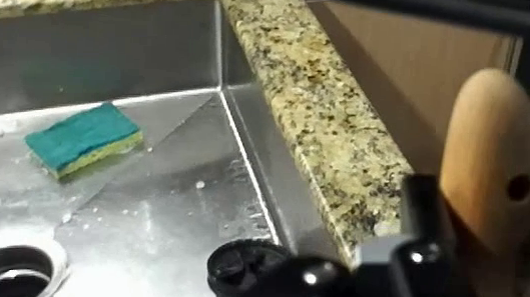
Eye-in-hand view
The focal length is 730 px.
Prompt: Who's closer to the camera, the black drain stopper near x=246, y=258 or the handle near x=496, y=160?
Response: handle

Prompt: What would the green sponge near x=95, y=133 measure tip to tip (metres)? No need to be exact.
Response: 0.11

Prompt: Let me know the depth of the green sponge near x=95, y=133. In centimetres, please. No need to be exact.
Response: 86

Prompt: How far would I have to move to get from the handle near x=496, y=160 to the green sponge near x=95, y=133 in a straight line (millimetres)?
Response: 785

